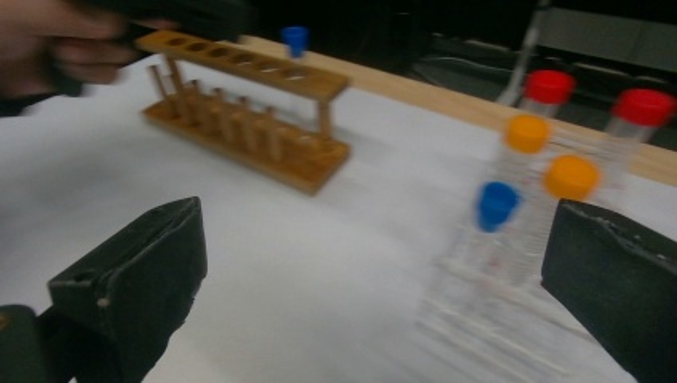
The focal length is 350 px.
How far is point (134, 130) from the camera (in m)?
0.391
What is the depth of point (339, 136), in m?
0.373
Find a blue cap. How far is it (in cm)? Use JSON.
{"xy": [498, 197], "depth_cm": 14.5}
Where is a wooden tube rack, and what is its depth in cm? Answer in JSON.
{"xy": [297, 155], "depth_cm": 32.8}
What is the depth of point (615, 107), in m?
1.488
